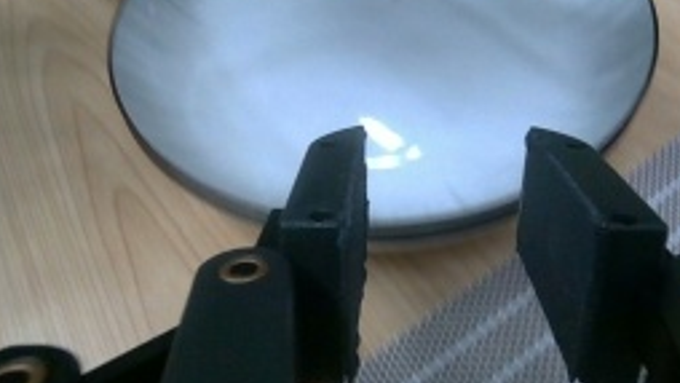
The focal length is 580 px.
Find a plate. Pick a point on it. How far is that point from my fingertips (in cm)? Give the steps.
Where the fingertips would meet: at (433, 186), depth ≈ 11.2 cm
Plate: at (277, 52), depth ≈ 22.4 cm
Ahead = object depth − fingertip depth = 22.4 − 11.2 = 11.2 cm
Right of the fingertips ≈ -5.1 cm
Down from the fingertips ≈ -4.5 cm
Total distance = √(ahead² + right² + down²) = √(11.2² + (-5.1)² + (-4.5)²) = 13.1 cm
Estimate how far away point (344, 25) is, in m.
0.23
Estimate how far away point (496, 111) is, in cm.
19.7
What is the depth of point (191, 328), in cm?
6.0
